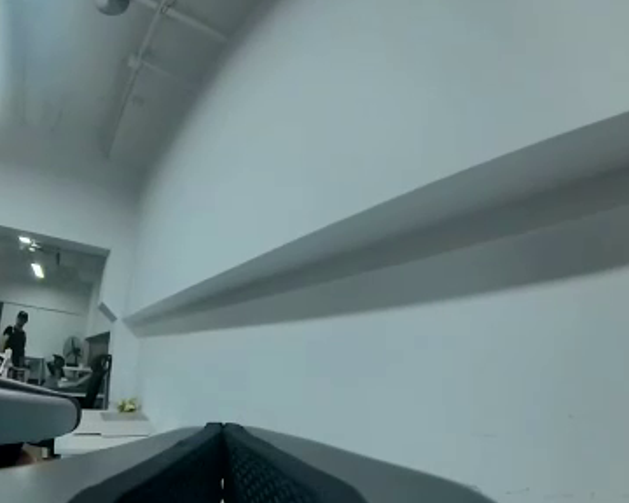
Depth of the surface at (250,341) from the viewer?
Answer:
897 mm
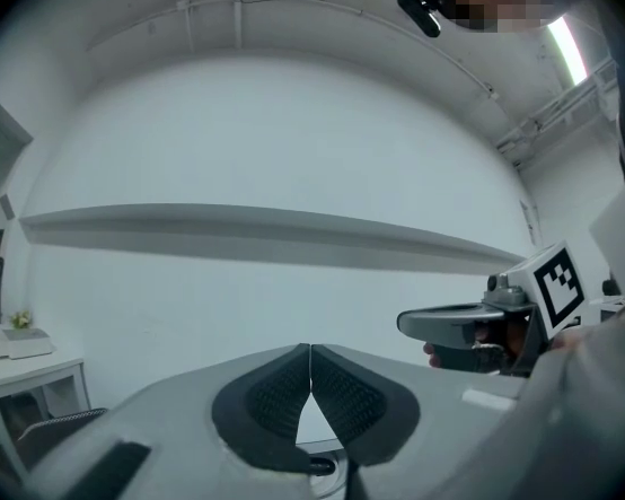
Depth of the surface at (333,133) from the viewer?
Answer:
743 mm
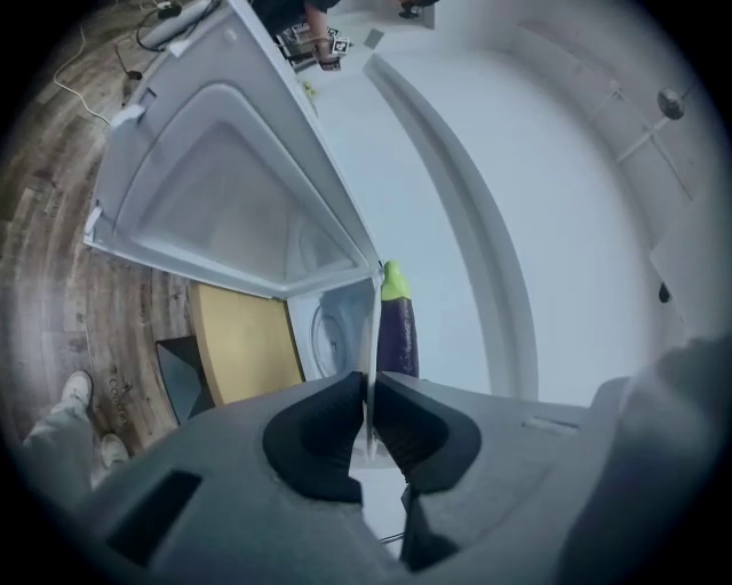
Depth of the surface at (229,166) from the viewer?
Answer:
89 mm
